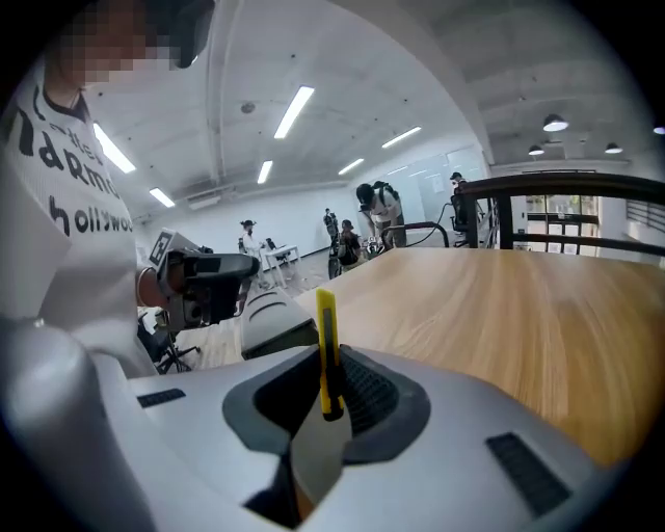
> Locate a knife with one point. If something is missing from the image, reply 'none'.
(326, 344)
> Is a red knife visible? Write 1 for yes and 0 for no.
0
